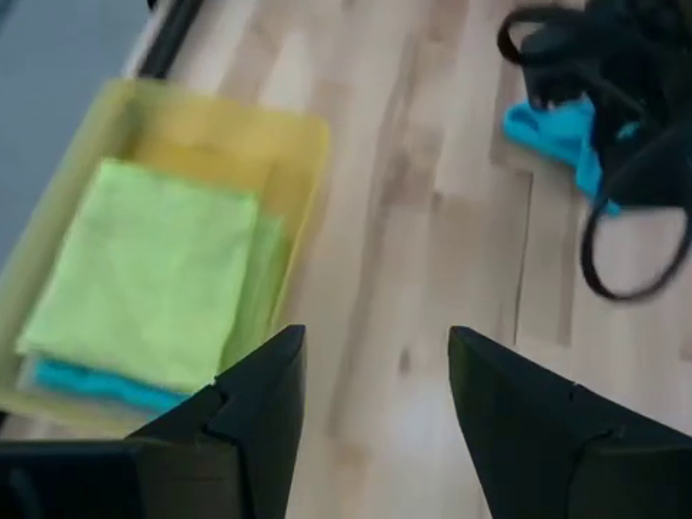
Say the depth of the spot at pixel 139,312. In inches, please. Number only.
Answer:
12.4
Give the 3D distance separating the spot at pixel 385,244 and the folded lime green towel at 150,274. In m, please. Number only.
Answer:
0.188
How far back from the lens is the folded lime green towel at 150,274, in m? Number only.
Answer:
0.323
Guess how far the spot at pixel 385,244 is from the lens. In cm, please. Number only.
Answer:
39.9
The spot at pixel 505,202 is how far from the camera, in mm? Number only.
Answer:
420
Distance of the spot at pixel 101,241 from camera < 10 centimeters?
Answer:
no
